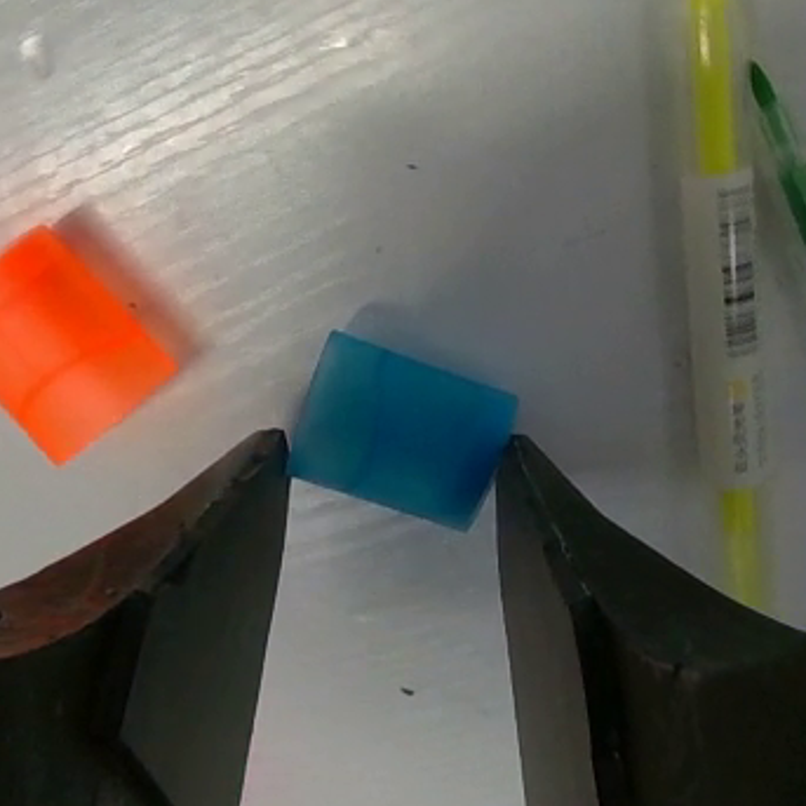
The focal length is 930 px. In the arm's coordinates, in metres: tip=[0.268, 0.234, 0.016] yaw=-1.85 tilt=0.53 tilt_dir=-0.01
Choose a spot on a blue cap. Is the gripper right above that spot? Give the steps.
Blue cap: pixel (395, 431)
Where the gripper would land: (388, 459)
Gap right in the image ≈ 0.002 m
Gap up in the image ≈ 0.006 m
Image right, in the arm's axes = (cos(yaw), sin(yaw)) = (cos(-1.85), sin(-1.85)) = (-0.276, -0.961)
Image up, in the arm's axes = (-sin(yaw), cos(yaw)) = (0.961, -0.276)
Move = gap right × image right + gap up × image up = 0.002 × (-0.276, -0.961) + 0.006 × (0.961, -0.276) = (0.005, -0.004) m
New position = tip + move = (0.268, 0.234) + (0.005, -0.004) = (0.273, 0.230) m
Distance to move = √(0.005² + (-0.004)²) = 0.006 m
Lined up (within 0.02 m)? 0.006 < 0.02, so yes
